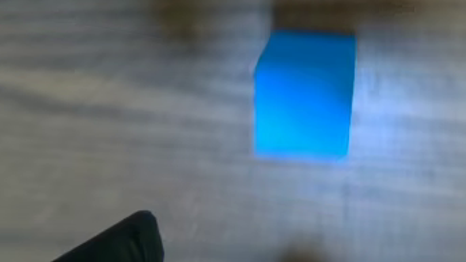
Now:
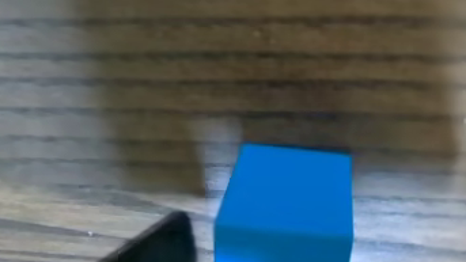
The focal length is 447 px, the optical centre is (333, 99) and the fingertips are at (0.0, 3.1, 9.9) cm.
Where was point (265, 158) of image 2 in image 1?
[290, 36]
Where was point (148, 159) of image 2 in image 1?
[198, 47]
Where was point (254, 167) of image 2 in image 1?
[283, 42]
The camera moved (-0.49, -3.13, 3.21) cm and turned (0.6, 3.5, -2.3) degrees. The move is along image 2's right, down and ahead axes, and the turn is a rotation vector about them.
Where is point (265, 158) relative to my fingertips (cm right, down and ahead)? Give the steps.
In image 1: (290, 36)
Lens distortion: small
Without the rotation = (290, 36) rotated by (-0.6, -3.5, 2.3) degrees = (265, 38)
Parallax in y = 38 - 158 = -120 px
Pixels from centre = 38 - 99 = -61 px
Depth = (focal length × move down - pixels from centre × move ahead) / parallax = (447 × (-3.13) - (-61) × 3.21) / (-120) = (-1399.11 - (-195.81)) / (-120) = -1203.3 / (-120) = 10.0 cm
Right of the camera = (x - centre x) × depth / focal length = (265 - 333) × 10.0 / 447 = -1.5 cm
Down from the camera = (y - centre y) × depth / focal length = (158 - 99) × 10.0 / 447 = 1.3 cm
From the fingertips = (right, down, depth) - fingertips = (-1.5, 1.3, 10.0) - (0.0, 3.1, 9.9) = (-1.5, -1.8, 0.1) cm
Would the fingertips close on that exact spot? maybe
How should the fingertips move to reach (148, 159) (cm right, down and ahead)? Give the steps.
In image 1: (198, 47)
Lens distortion: small
Without the rotation = (198, 47) rotated by (-0.6, -3.5, 2.3) degrees = (170, 45)
Parallax in y = 45 - 159 = -114 px
Pixels from centre = 45 - 99 = -54 px
Depth = (focal length × move down - pixels from centre × move ahead) / parallax = (447 × (-3.13) - (-54) × 3.21) / (-114) = (-1399.11 - (-173.34)) / (-114) = -1225.77 / (-114) = 10.8 cm
Right of the camera = (x - centre x) × depth / focal length = (148 - 333) × 10.8 / 447 = -4.5 cm
Down from the camera = (y - centre y) × depth / focal length = (159 - 99) × 10.8 / 447 = 1.4 cm
From the fingertips = (right, down, depth) - fingertips = (-4.5, 1.4, 10.8) - (0.0, 3.1, 9.9) = (-4.5, -1.7, 0.9) cm
Would the fingertips close on that exact spot? maybe
